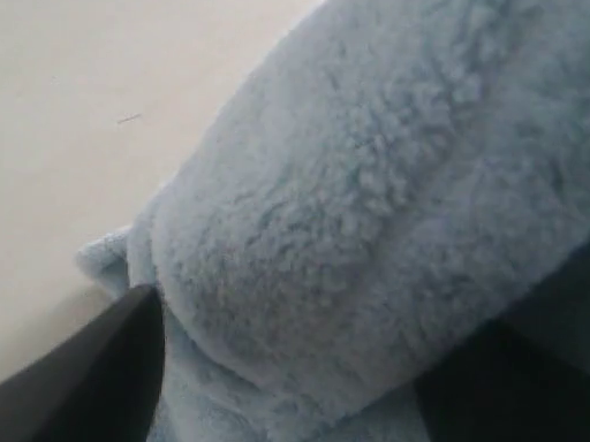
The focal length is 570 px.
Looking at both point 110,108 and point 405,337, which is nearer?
point 405,337

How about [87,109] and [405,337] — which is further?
[87,109]

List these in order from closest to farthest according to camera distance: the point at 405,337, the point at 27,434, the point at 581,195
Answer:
the point at 27,434
the point at 581,195
the point at 405,337

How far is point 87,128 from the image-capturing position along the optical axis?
355 millimetres

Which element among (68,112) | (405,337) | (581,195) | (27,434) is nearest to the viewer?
(27,434)

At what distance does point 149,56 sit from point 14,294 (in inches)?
8.05

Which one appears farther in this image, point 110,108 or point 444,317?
point 110,108

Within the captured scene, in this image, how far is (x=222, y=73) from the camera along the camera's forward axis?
0.42m

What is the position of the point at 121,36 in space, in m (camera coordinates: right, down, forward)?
(-0.129, -0.137, 0.416)

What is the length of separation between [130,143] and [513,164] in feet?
1.00

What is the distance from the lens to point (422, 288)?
4.05 inches

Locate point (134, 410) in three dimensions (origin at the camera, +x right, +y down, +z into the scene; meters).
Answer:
(-0.028, 0.032, 0.099)

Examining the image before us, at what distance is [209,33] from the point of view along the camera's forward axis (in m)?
0.44

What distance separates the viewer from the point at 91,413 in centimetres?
7.8

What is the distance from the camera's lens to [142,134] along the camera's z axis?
363 mm

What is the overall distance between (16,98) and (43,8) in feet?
0.33

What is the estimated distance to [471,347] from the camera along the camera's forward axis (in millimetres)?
92

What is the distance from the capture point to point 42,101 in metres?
0.36

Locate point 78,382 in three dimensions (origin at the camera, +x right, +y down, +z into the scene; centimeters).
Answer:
(-2.9, 2.1, 7.7)

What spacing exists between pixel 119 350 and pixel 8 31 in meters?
0.38

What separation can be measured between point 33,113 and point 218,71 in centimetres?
13.2

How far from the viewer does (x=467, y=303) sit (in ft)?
0.33

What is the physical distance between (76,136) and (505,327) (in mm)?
313
